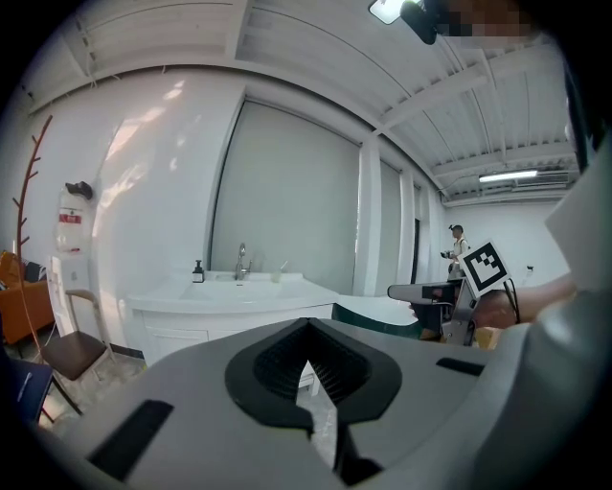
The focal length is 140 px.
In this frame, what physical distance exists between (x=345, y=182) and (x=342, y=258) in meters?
0.899

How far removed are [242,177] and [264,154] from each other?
1.048ft

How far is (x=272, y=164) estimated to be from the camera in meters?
1.230

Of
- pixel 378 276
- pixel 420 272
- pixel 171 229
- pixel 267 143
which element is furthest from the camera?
pixel 420 272

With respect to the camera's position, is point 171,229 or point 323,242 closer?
point 171,229

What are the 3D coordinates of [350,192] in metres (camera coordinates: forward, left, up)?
(1.651, -0.533, 0.639)

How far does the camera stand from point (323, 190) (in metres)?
1.474

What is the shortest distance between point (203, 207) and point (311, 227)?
0.944 metres

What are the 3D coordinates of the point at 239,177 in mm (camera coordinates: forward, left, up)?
(1105, 563, 574)

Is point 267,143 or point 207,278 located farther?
point 267,143

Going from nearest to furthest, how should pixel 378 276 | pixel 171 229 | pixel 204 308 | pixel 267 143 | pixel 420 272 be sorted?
pixel 204 308 → pixel 171 229 → pixel 267 143 → pixel 378 276 → pixel 420 272

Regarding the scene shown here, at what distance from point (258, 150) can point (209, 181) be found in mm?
583

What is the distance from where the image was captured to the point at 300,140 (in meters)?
1.357

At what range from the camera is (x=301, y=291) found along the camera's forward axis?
2.725ft

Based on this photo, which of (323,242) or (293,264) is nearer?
(293,264)

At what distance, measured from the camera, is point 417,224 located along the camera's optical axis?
2.498 meters

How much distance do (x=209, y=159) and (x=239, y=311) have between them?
3.450ft

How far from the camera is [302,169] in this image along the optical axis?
1365 millimetres

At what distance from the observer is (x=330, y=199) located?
59.76 inches

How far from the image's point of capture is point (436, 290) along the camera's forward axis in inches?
6.38

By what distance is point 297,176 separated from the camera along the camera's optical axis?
4.403 feet

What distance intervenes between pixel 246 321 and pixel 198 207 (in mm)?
810

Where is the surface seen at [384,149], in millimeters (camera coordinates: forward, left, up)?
(1782, -1181, 1441)
